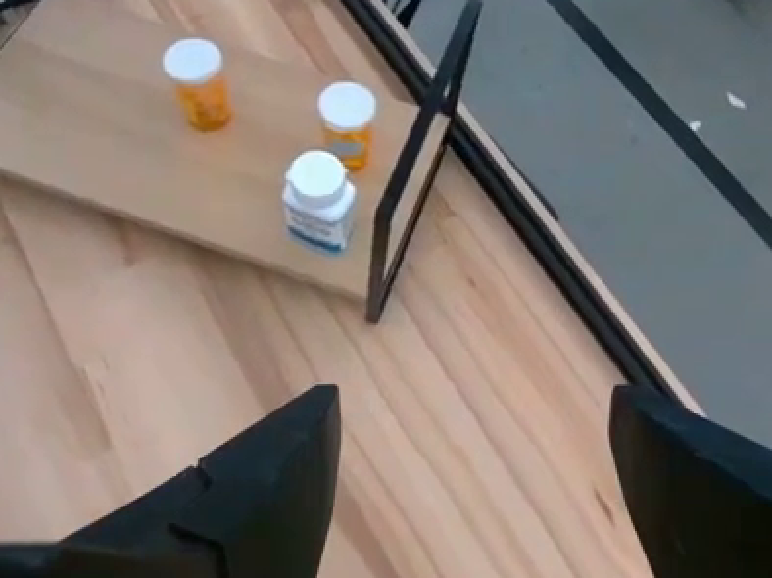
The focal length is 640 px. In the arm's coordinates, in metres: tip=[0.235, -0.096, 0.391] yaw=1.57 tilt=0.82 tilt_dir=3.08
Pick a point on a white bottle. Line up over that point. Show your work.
White bottle: pixel (320, 194)
Spot straight below the gripper: (395, 562)
Error right in the picture ≈ -0.063 m
Error up in the picture ≈ 0.229 m
Picture right, in the arm's axes = (cos(yaw), sin(yaw)) = (cos(1.57), sin(1.57)) = (0.001, 1.000)
Picture up, in the arm's axes = (-sin(yaw), cos(yaw)) = (-1.000, 0.001)
Move = error right * picture right + error up * picture up = -0.063 * (0.001, 1.000) + 0.229 * (-1.000, 0.001) = (-0.229, -0.063) m
Goal = tip + move = (0.235, -0.096) + (-0.229, -0.063) = (0.006, -0.159) m
Distance to move = sqrt((-0.229)^2 + (-0.063)^2) = 0.238 m
Lined up already (within 0.02 m)? 0.238 >= 0.02, so no
